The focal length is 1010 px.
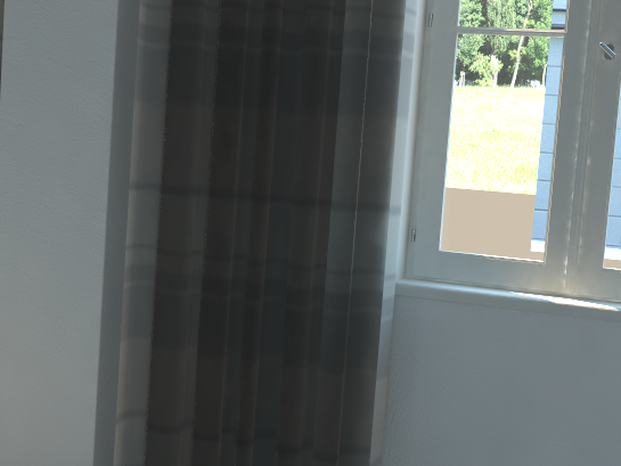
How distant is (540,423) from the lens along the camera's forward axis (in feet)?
8.37

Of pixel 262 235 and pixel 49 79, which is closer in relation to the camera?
pixel 262 235

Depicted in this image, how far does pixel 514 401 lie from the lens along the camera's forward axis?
2573 millimetres

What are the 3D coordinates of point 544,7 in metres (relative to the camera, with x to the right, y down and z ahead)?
(0.61, -0.59, 2.60)

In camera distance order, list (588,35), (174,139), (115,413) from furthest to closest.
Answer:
(115,413), (174,139), (588,35)

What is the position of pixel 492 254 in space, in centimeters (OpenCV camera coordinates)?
(49, 6, 268)

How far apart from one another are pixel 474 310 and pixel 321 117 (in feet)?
2.09

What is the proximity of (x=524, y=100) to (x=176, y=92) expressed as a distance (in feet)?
3.05

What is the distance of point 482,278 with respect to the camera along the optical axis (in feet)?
8.82

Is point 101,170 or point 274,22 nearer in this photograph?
point 274,22

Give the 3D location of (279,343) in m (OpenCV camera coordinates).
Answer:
(-0.08, 0.31, 2.80)

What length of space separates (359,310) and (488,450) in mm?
498

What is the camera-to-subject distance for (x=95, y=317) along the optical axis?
114 inches

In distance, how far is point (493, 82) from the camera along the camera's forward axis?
2.66m

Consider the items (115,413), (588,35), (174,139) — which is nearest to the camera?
(588,35)

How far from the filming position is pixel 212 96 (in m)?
2.82

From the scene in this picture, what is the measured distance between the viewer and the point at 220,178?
2.71 m

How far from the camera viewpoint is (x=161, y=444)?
2813 millimetres

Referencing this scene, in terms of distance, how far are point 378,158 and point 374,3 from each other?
1.31 ft

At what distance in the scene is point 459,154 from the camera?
8.87 ft

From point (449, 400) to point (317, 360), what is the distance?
373mm

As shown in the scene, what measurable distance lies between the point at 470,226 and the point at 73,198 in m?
1.12
